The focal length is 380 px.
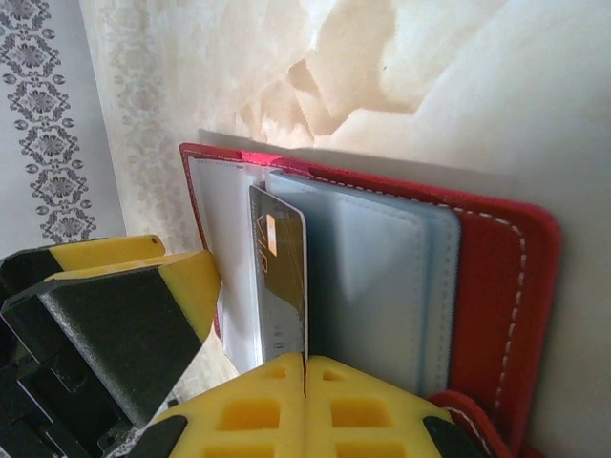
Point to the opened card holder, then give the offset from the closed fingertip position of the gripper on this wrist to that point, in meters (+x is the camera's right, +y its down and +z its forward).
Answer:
(382, 268), offset (0.015, -0.028, -0.018)

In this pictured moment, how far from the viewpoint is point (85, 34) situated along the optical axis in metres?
0.528

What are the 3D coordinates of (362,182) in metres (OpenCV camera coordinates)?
(0.013, -0.011, 0.083)

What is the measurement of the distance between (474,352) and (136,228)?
43.9cm

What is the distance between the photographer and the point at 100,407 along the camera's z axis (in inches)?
5.10

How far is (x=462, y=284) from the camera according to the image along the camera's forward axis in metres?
0.064

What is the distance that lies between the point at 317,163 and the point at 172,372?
0.095 meters

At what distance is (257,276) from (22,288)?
161 mm

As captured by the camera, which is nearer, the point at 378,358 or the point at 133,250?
the point at 378,358

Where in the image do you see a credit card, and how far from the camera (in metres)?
(282, 287), 0.109 metres

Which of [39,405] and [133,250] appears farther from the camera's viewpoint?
[133,250]

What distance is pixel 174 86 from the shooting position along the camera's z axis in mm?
197

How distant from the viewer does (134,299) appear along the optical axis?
5.06 inches

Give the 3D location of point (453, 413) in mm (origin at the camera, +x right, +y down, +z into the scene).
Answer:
(26, 32, 66)

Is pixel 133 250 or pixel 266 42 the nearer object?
pixel 266 42

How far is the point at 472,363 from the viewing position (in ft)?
0.212

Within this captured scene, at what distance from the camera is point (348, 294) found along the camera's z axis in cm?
8.6

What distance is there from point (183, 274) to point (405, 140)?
0.335 ft

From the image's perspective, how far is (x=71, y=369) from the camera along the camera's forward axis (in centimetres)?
12.1
